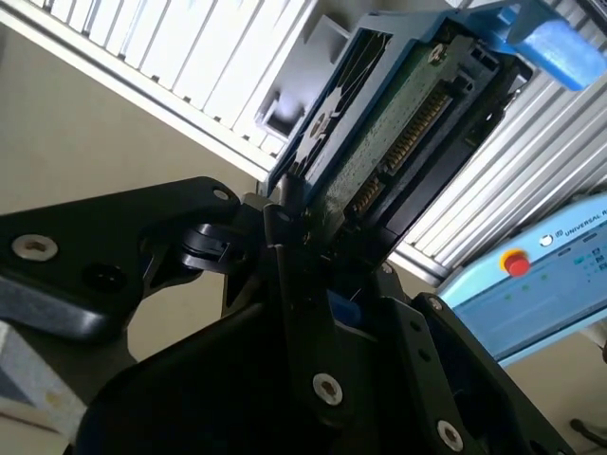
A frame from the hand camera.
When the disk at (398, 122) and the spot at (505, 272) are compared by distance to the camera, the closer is the disk at (398, 122).
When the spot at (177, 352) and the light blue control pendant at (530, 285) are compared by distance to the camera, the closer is the spot at (177, 352).
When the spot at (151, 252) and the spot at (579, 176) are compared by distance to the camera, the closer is the spot at (151, 252).
